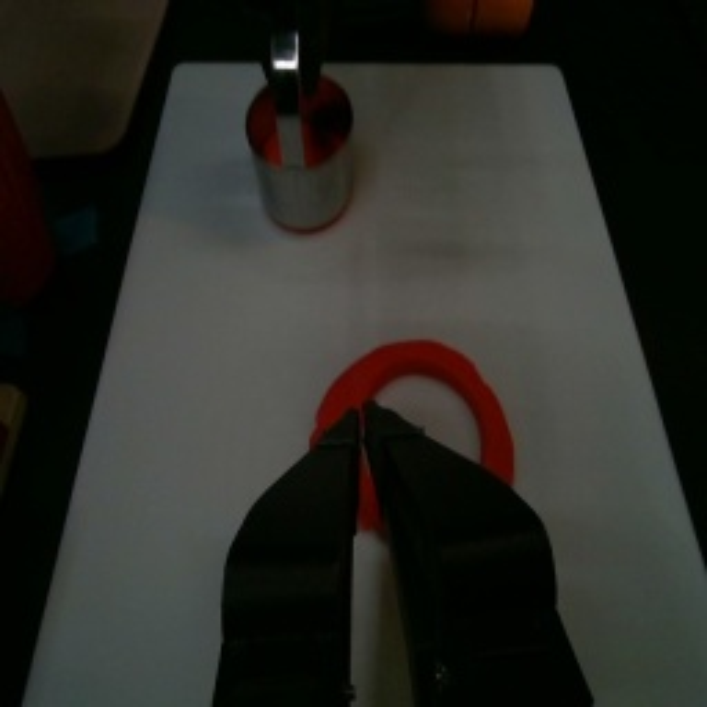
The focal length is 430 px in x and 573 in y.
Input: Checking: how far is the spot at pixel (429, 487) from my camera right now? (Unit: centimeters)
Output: roughly 8.8 centimeters
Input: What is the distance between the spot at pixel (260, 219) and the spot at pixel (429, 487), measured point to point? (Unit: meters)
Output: roughly 0.194 meters
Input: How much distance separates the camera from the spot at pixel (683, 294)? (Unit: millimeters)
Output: roughly 234 millimeters
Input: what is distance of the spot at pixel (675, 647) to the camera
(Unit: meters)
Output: roughly 0.167 meters
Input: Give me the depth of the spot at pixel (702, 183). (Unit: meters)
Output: roughly 0.264 meters
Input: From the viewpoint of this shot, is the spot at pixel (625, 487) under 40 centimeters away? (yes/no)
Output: yes
